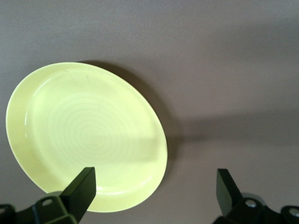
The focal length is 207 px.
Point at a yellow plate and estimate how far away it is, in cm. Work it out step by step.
Pixel: (79, 130)
Edge pixels: (8, 103), (165, 169)
Size in pixels = √((165 - 8)² + (169 - 103)²) = 170 px
Real size ≈ 18.3 cm
Depth = focal length · real size / size in pixels = 207 · 18.3 / 170 = 22.3 cm
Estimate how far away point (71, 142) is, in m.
0.243
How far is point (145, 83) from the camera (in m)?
0.212
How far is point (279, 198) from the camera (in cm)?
23.2
